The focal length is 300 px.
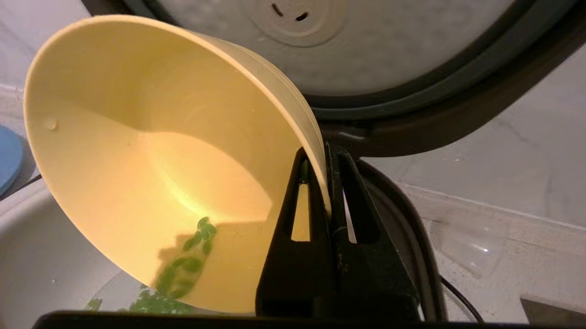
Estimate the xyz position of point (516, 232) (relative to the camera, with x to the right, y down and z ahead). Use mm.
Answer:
(326, 98, 428)

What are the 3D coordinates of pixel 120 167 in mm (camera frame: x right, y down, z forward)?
(-101, 1, 171)

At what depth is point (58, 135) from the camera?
14.1 centimetres

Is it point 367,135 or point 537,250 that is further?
point 537,250

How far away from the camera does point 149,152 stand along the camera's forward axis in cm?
18.3

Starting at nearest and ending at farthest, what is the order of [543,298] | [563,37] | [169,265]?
1. [563,37]
2. [169,265]
3. [543,298]

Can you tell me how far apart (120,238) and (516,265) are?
1.587 ft

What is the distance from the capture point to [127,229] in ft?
0.551

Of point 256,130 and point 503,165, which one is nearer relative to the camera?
point 256,130

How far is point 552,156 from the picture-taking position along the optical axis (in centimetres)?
36.0

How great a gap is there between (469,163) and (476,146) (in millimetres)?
30

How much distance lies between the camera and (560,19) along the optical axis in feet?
0.414

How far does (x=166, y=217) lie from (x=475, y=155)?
1.248 feet

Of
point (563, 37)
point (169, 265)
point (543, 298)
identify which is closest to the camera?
point (563, 37)

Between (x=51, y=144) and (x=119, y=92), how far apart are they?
40 mm

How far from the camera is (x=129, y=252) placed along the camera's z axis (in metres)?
0.165

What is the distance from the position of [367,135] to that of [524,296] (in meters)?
0.353

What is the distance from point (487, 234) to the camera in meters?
0.425

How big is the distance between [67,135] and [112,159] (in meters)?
0.027

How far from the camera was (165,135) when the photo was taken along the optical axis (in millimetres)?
180

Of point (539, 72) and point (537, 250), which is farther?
point (537, 250)

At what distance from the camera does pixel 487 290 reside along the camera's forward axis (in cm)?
37.5

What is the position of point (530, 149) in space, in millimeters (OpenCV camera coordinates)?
(294, -20, 362)
